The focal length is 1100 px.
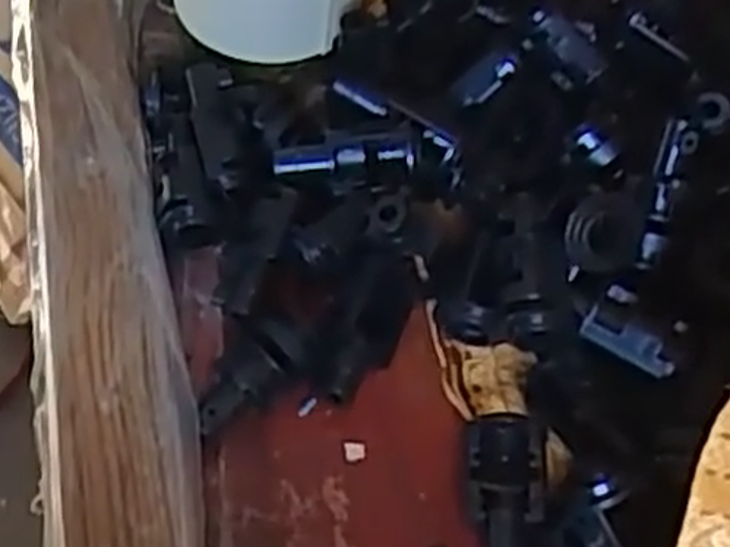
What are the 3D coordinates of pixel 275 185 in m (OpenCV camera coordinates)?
(-0.033, -0.033, 0.406)

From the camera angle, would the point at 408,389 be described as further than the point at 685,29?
No

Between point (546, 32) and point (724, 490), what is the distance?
0.206 metres

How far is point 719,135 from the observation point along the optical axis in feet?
1.315

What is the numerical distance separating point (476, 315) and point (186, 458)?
108 mm

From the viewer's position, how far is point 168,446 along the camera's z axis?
13.71 inches

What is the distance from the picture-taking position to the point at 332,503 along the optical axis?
36.5cm

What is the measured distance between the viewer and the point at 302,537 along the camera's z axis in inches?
14.04

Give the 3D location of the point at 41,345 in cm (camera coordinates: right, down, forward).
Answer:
(-11.4, 2.6, 37.9)

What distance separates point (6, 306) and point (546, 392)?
89.8 centimetres

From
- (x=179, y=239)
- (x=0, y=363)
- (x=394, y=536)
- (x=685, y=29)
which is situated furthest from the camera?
(x=0, y=363)

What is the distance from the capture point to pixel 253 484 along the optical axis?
36.3 centimetres

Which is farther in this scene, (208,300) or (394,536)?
(208,300)

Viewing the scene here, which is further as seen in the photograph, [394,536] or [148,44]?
[148,44]

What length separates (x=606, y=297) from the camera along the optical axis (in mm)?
371

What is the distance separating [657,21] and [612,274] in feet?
0.418

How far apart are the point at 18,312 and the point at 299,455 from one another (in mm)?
823

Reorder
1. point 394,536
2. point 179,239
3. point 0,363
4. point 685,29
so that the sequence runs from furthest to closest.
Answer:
point 0,363
point 685,29
point 179,239
point 394,536

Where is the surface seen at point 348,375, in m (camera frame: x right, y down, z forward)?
(-0.006, 0.034, 0.368)

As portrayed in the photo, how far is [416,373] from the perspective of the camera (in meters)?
0.393

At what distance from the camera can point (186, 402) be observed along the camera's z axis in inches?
14.21

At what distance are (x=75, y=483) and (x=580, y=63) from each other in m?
0.246

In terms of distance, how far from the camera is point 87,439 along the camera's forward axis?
13.83 inches
